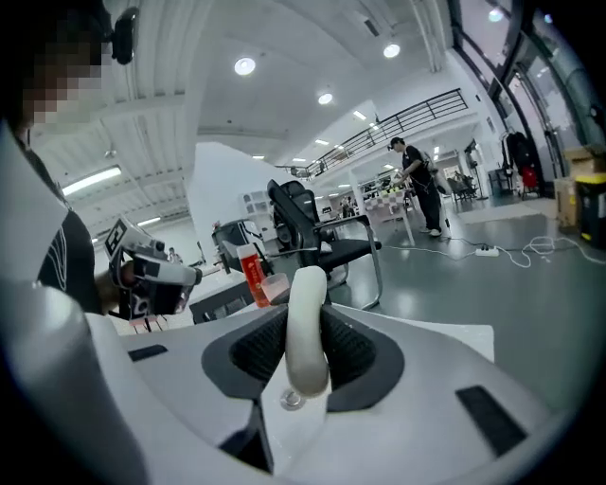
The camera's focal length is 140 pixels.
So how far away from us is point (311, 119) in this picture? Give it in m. 5.258 metres.
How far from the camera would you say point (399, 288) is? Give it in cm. 104.3 centimetres.
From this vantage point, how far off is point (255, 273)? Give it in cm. 42.9 centimetres.
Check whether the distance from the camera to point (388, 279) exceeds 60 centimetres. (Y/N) Y.
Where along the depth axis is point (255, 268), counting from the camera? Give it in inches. 16.9 inches.
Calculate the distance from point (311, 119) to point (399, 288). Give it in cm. 701.9 centimetres.
